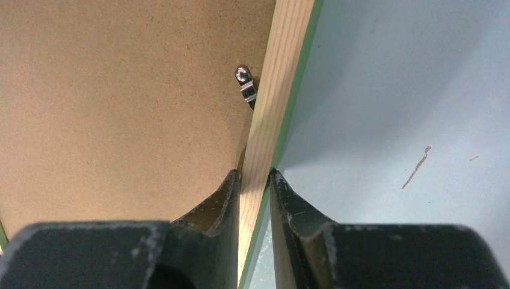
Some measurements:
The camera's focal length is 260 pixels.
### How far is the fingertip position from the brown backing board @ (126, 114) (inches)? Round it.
Around 4 inches.

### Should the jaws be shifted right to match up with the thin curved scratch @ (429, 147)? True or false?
True.

